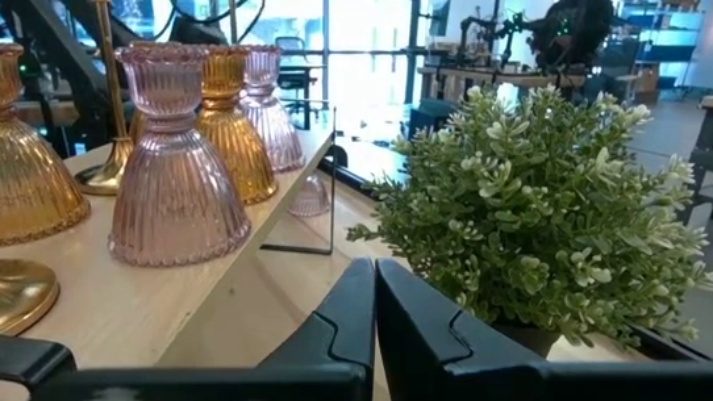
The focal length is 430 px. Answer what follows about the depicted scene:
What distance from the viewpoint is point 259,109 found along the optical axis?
12.53 inches

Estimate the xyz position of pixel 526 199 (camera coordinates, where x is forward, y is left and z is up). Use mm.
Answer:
(218, -86, 1)

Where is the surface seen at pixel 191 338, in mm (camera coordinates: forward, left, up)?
(153, 60, -50)

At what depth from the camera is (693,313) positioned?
1.761 meters

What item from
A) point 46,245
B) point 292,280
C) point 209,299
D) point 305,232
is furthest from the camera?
point 305,232

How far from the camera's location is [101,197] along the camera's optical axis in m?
0.269

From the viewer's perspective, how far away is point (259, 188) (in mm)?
267

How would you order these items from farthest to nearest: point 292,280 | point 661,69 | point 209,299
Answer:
1. point 661,69
2. point 292,280
3. point 209,299

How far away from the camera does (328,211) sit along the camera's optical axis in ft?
2.066

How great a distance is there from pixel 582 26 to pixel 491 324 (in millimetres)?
3690

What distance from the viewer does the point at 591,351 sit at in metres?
0.361

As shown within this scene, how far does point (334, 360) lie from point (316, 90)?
4.593 meters

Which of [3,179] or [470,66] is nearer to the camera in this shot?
[3,179]

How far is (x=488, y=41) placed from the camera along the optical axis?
11.397 ft

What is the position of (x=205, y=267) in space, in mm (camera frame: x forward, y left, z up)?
(188, 67, -30)

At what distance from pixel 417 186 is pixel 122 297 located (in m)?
0.173

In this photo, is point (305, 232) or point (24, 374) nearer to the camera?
point (24, 374)

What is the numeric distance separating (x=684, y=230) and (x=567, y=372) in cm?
25.0

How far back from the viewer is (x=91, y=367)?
0.417 ft

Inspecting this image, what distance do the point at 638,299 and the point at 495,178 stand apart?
9.5 cm

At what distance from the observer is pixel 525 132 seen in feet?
0.778

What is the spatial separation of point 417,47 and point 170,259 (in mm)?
3945

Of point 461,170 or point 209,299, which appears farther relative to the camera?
point 461,170
